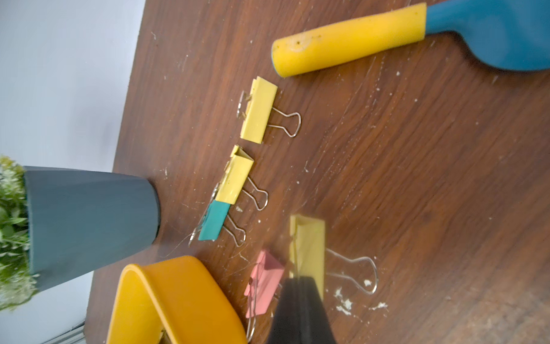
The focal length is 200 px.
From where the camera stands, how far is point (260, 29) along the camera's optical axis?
203 mm

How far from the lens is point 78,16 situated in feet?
1.10

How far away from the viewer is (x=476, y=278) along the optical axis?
0.335ft

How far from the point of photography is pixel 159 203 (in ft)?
1.08

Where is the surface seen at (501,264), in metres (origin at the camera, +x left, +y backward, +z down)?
(-0.118, -0.096, 0.045)

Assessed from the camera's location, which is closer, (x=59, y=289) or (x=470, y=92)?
(x=470, y=92)

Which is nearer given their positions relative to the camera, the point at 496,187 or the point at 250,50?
the point at 496,187

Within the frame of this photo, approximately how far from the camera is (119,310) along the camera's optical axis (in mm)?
256

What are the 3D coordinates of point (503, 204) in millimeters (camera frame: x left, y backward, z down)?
(-118, -96, 15)

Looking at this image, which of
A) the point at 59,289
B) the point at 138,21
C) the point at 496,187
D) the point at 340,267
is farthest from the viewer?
the point at 59,289

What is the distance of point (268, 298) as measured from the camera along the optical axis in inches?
7.45

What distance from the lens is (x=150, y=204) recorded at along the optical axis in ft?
1.03

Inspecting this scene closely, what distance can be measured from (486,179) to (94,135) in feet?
1.90

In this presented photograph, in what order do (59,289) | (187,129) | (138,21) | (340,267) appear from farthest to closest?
(59,289), (138,21), (187,129), (340,267)

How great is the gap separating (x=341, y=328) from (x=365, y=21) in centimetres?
19.9

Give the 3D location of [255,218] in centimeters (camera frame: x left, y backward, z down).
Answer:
(1.8, -20.5, 4.4)

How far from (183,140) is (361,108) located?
239mm

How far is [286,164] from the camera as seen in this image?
0.599 ft

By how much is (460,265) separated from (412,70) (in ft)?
0.36

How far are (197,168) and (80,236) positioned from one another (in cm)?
14.1

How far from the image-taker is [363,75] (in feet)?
0.46

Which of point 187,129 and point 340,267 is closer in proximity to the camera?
point 340,267

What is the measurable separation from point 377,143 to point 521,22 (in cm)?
7.9
